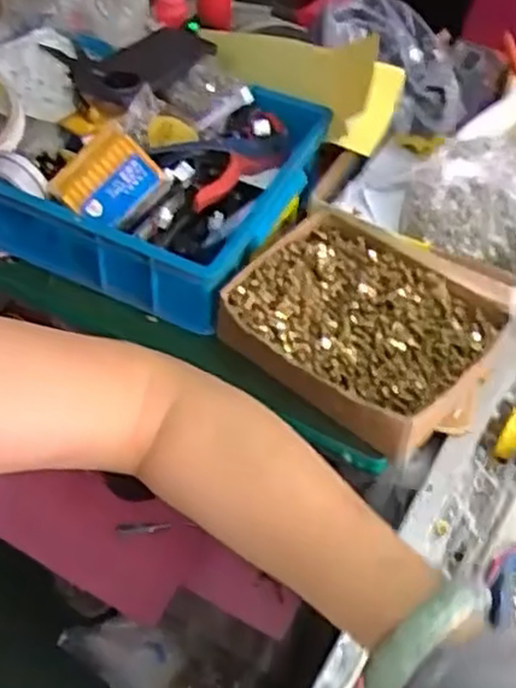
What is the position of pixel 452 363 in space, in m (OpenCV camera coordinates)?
(0.165, 0.017, 0.678)

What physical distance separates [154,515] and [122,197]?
0.48 m

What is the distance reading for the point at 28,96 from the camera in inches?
32.37

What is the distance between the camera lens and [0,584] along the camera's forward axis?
50.17 inches

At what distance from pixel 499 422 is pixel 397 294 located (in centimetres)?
15.2

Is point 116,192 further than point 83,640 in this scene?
No

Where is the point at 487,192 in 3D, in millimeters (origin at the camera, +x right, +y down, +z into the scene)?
(221, -146, 789)

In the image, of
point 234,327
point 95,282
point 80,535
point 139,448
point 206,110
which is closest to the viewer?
point 139,448

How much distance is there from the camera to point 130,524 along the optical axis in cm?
103.6

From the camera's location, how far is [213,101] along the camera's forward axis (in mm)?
835

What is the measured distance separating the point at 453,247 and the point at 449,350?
124mm

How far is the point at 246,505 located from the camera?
379 millimetres

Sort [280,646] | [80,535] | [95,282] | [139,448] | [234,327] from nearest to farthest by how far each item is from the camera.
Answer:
[139,448], [234,327], [95,282], [80,535], [280,646]

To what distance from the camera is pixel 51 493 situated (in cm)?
105.0

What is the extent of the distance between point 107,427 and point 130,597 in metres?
0.70

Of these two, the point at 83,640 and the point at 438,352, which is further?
the point at 83,640

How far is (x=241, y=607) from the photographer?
0.99 meters

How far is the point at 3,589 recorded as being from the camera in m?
1.27

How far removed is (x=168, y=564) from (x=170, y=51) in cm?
62.4

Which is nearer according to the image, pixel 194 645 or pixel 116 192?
pixel 116 192

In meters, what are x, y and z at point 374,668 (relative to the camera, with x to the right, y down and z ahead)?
(0.050, 0.139, 0.331)

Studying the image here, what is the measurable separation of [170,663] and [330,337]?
0.76m

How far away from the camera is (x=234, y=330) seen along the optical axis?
0.67m
